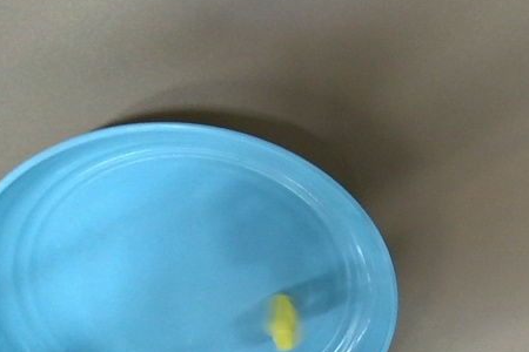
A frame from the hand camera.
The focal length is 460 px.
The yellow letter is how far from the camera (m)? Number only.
0.236
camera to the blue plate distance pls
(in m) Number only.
0.213
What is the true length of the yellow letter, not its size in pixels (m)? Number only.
0.030
